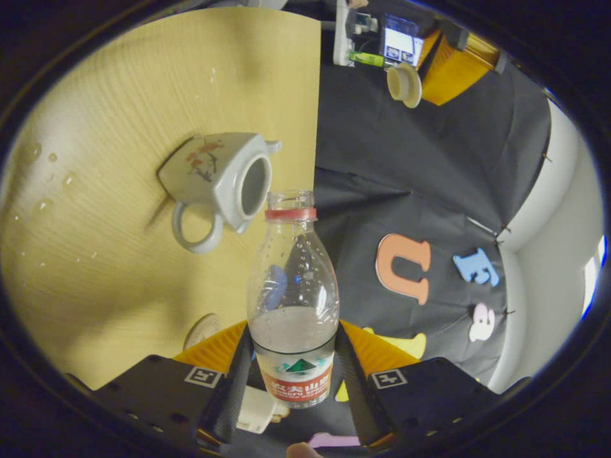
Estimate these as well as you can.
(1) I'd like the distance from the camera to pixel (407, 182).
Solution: The camera is 86.9 cm from pixel (407, 182).
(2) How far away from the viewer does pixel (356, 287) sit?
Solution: I'd say 73.2 cm.
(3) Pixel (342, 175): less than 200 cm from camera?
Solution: Yes.
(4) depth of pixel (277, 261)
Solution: Around 11.0 cm.
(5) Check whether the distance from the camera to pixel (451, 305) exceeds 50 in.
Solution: No.
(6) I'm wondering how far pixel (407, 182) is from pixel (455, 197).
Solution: About 27.8 cm.
